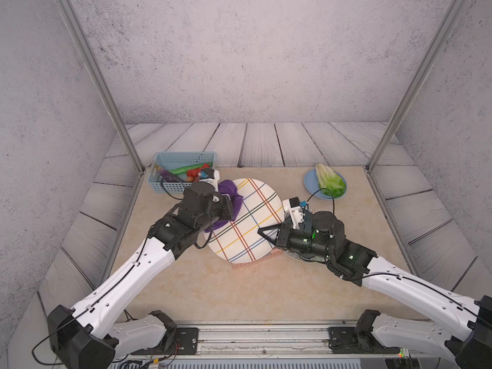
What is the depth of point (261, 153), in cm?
121.0
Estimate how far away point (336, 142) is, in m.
1.165
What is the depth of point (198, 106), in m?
1.025
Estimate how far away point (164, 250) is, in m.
0.479
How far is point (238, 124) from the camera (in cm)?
108.6
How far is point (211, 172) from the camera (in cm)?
65.8
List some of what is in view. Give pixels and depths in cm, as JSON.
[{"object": "purple eggplant", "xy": [168, 176], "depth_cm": 117.3}]
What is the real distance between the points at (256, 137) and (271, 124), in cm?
9.2
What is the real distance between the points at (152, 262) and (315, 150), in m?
0.963
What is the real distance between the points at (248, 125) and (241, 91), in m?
0.167
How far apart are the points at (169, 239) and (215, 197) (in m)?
0.132
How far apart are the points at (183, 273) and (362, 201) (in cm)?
82.5
